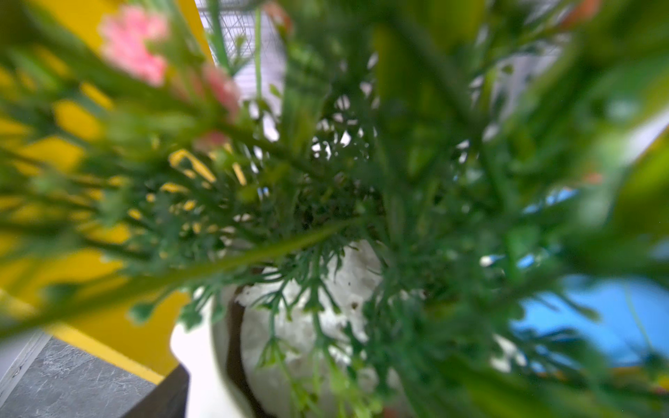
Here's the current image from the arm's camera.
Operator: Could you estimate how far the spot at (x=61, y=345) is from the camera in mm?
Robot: 306
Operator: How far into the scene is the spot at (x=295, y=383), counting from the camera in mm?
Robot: 73
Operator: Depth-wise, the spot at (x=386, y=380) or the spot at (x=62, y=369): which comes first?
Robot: spot at (x=386, y=380)
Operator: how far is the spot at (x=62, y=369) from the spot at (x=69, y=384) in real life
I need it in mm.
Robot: 25
